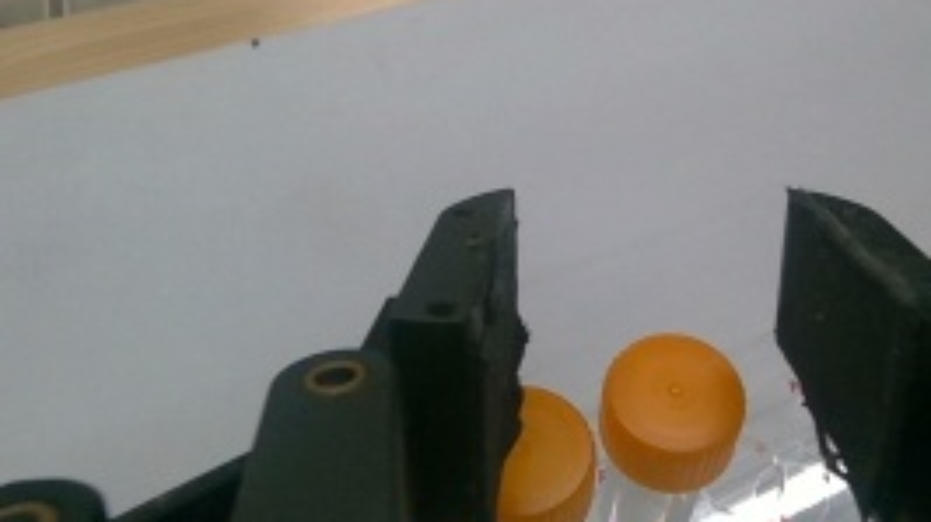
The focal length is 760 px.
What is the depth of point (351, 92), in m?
0.348
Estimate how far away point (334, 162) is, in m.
0.316
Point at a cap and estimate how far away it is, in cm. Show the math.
Position in the image: (673, 390)
Opposite edges: (652, 488), (689, 339)
Size in pixels = √((689 - 652)² + (488 - 339)²) = 154 px
Actual size ≈ 2.2 cm
Distance from the camera = focal length × actual size / size in pixels = 760 × 2.2 / 154 = 10.9 cm
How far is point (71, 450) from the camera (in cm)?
22.8
